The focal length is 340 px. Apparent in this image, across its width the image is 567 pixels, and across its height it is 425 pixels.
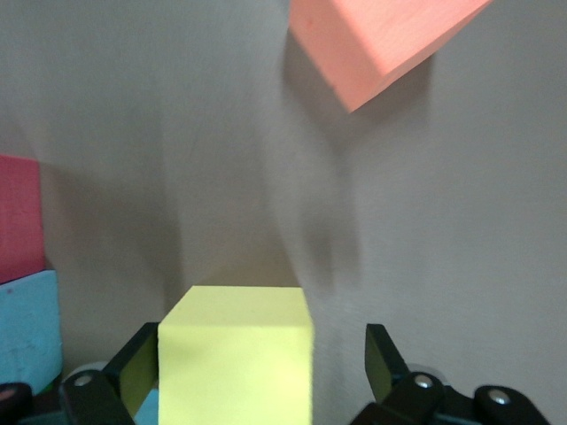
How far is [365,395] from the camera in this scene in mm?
198

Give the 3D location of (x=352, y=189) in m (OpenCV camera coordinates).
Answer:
(0.037, -0.015, 0.191)

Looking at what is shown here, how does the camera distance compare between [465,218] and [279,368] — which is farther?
[465,218]

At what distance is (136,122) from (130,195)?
1.56 inches

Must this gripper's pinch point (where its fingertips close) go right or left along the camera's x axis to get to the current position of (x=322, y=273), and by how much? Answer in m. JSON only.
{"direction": "right", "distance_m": 0.030}

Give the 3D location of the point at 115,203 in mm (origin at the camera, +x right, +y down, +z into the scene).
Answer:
(-93, -7, 187)

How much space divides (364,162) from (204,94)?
0.095m

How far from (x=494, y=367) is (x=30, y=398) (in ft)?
0.735

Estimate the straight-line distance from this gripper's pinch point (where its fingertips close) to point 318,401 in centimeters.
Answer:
6.3

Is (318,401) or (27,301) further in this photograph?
(318,401)

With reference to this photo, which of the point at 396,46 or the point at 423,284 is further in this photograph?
the point at 423,284

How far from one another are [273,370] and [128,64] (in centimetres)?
17.0

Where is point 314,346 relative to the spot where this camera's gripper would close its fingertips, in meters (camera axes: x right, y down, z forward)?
(0.027, 0.012, 0.032)

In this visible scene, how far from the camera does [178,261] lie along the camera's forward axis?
0.190 meters

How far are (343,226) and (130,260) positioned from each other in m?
0.119

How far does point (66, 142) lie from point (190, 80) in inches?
2.97

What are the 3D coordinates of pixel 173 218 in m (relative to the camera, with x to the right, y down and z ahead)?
(-0.062, 0.001, 0.188)

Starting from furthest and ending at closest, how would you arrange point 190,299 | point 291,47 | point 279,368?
point 291,47, point 190,299, point 279,368

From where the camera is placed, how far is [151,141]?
0.186 meters

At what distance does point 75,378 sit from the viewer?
10.4 cm

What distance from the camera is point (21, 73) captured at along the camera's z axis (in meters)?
0.181

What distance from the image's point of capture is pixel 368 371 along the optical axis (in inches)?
5.66

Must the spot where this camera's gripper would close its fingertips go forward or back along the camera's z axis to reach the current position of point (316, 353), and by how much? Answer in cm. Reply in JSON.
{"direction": "forward", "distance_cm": 3.1}

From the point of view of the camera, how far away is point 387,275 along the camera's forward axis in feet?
0.638

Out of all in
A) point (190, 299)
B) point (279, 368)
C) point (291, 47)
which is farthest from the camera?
point (291, 47)

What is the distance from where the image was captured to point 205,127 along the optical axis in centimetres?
18.6

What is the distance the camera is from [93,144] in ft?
0.606
